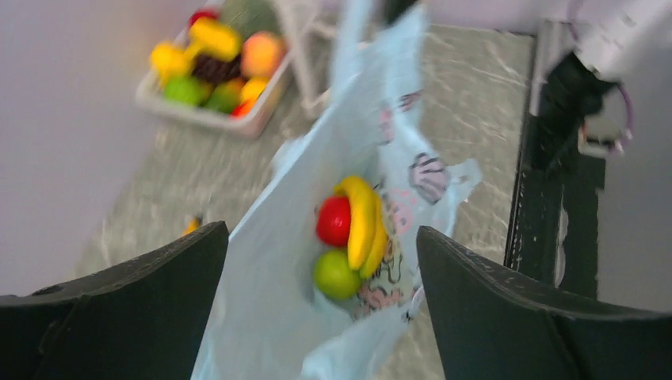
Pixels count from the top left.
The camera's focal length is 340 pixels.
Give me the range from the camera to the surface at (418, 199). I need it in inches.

approximately 12.4 inches

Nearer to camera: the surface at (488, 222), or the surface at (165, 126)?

the surface at (488, 222)

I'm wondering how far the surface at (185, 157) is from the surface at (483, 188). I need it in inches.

approximately 22.6 inches

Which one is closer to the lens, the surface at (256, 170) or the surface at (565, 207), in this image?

the surface at (565, 207)

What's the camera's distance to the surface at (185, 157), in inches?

approximately 27.4 inches

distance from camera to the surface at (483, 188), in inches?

approximately 23.0 inches

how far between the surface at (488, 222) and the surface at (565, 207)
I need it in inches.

approximately 4.8 inches

